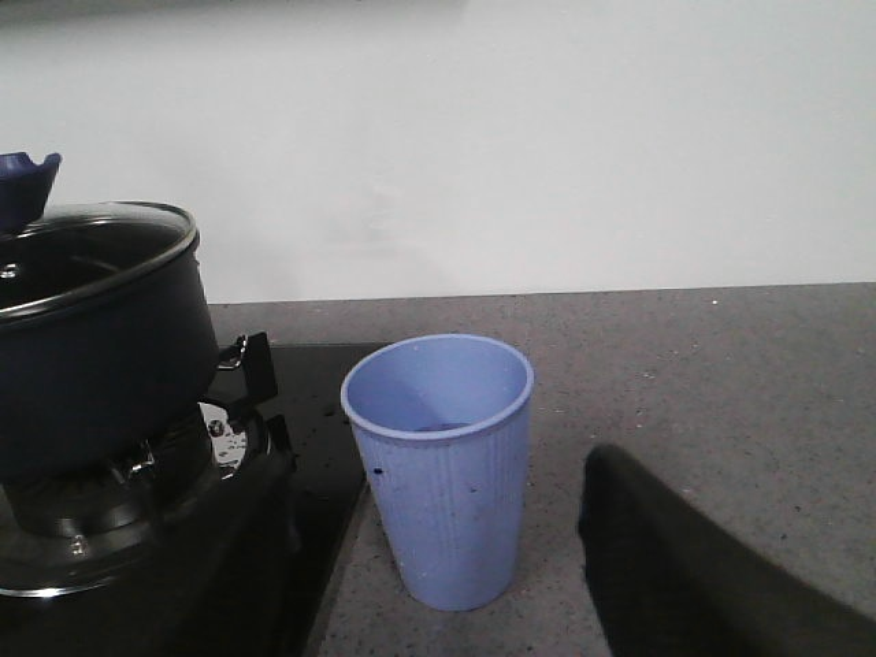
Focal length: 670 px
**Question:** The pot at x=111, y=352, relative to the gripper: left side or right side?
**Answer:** Hmm, left.

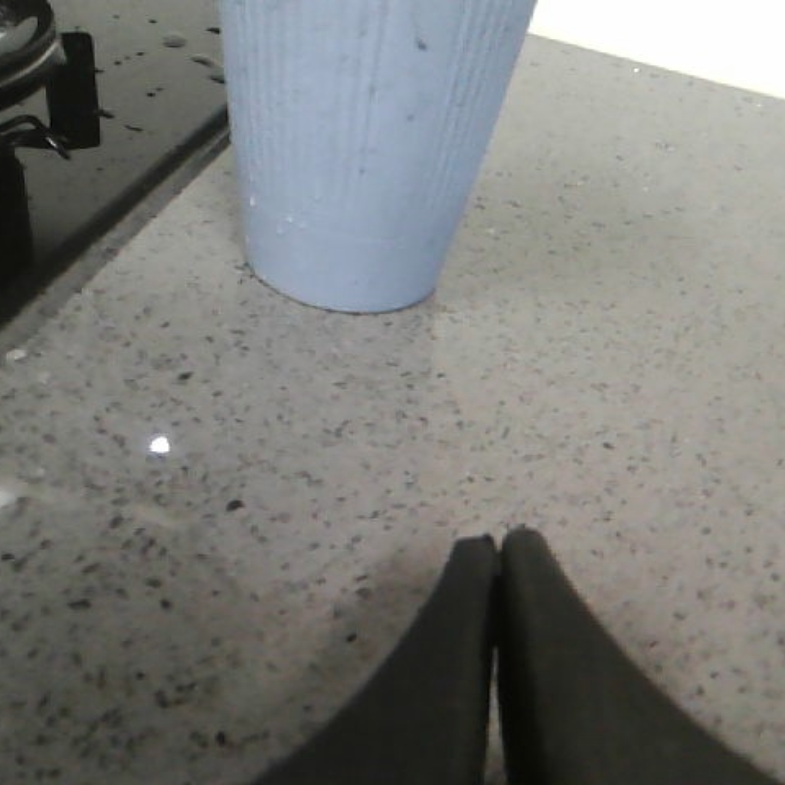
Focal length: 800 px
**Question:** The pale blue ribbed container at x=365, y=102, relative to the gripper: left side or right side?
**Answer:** Hmm, left.

